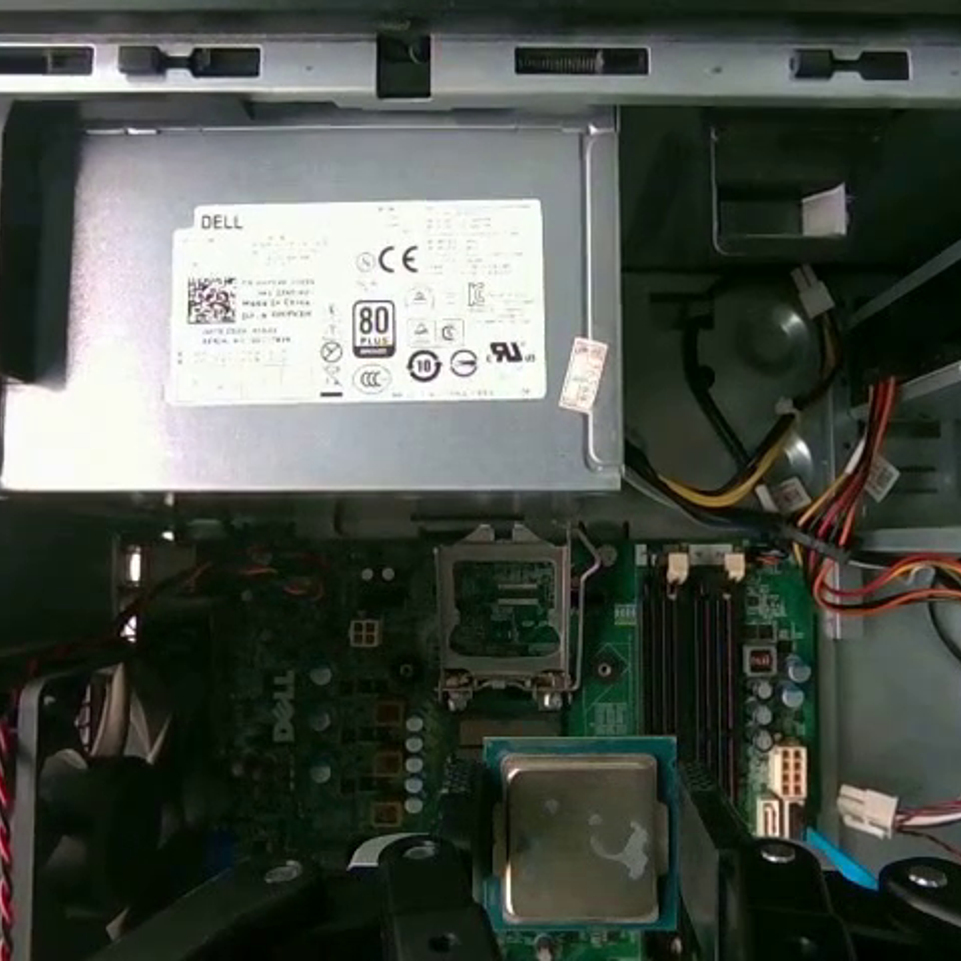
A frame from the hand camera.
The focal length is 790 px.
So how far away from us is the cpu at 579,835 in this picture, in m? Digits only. 0.152
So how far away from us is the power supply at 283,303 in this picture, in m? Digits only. 0.165
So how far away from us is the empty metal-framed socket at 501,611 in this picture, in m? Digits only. 0.298
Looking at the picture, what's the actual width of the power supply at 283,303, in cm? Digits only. 7.8
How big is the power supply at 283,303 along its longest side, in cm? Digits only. 11.5
